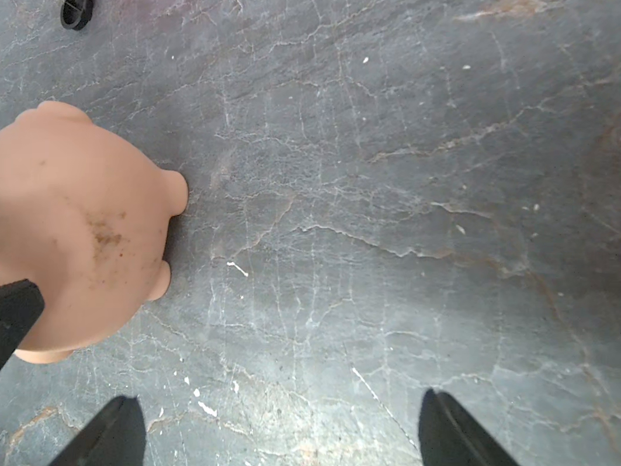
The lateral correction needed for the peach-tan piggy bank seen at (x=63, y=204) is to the left.
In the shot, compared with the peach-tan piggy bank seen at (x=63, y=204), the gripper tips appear lower.
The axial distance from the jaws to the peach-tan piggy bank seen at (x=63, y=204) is 3.6in.
